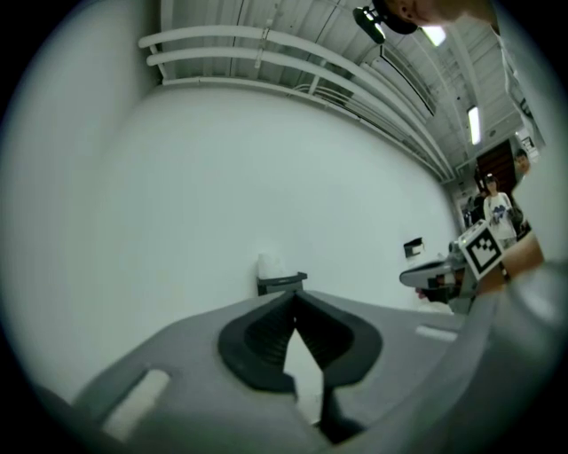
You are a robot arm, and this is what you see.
Operator: Please identify which of the spot at (309,277) and the spot at (389,250) is nearest the camera.
Robot: the spot at (309,277)
Operator: How far away does the spot at (335,230) sit from the point where this was shot?
Robot: 784 millimetres
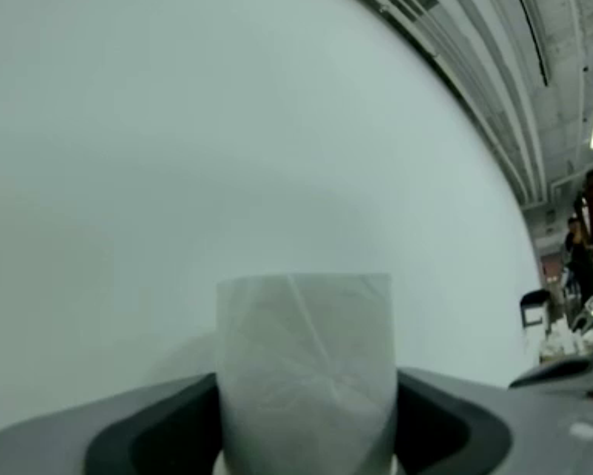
Operator: Please identify which of the spot at (224,171) and the spot at (416,150) is nearest the camera.
Robot: the spot at (224,171)
Operator: How far away does the spot at (188,201) sit from the point where this was shot?
Robot: 149 millimetres
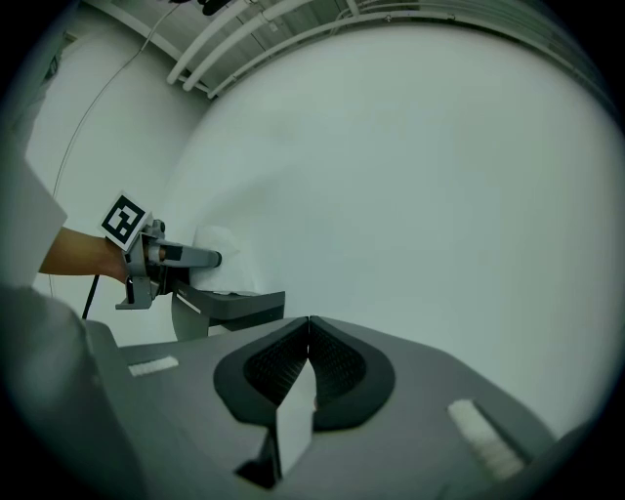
Operator: Please identify which of the spot at (261,193) and the spot at (233,156) is nearest the camera.
Robot: the spot at (261,193)
Operator: How far away does the spot at (330,333) sit from the point where this was shot?
Robot: 78 millimetres
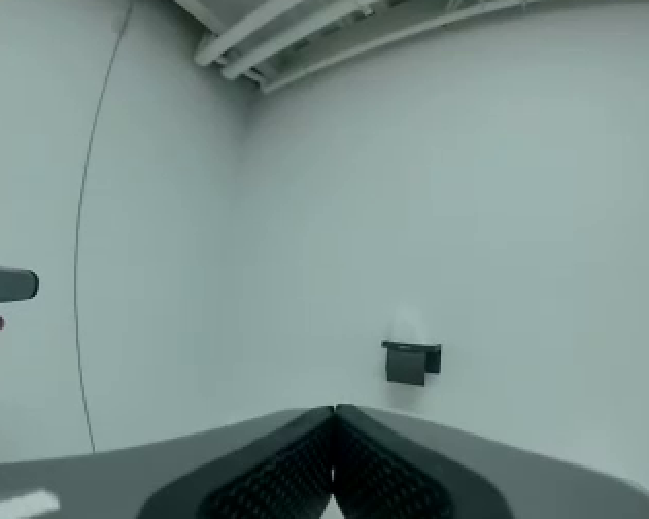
Operator: Please identify which of the spot at (452,386) and the spot at (400,209) is nearest the camera.
Robot: the spot at (452,386)
Operator: How far away does the spot at (577,209) sit from the point where this was shot?
Robot: 929 millimetres
